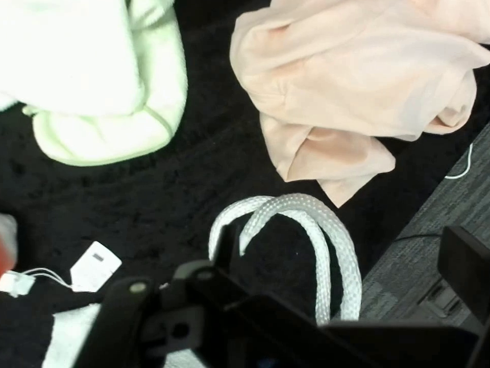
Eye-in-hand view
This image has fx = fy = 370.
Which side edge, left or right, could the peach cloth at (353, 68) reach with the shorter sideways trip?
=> Right.
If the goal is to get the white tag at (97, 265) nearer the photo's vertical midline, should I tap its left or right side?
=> Left.
